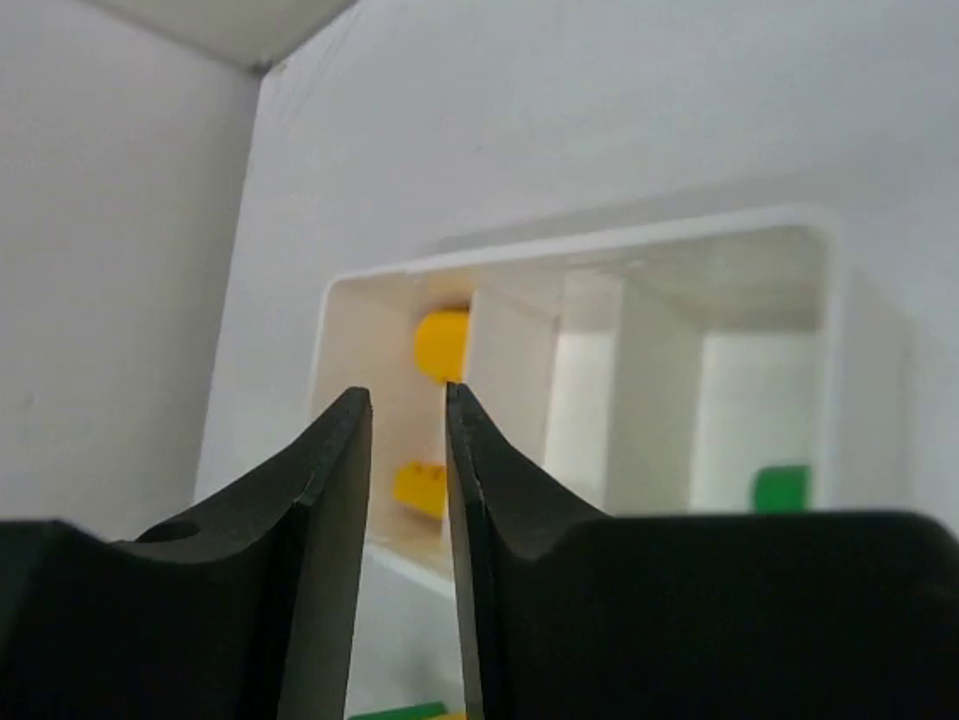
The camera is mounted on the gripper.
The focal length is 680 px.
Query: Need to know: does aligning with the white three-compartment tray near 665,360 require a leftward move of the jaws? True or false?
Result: false
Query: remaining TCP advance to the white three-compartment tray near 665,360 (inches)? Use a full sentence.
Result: The approach-axis offset between the TCP and the white three-compartment tray near 665,360 is 3.2 inches.
